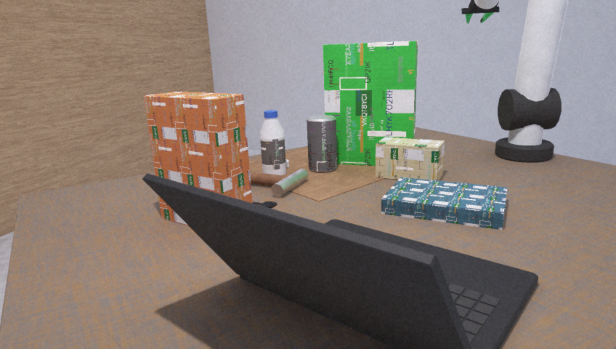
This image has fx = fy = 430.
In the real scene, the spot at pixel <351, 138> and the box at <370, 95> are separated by 4.3 inches, point to point.
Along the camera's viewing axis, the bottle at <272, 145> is 37.4 inches out.
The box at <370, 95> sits 38.3 inches from the camera.
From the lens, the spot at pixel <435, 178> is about 34.3 inches away.
